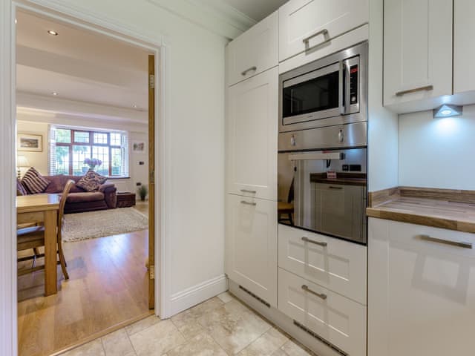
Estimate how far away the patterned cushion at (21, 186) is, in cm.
478.5
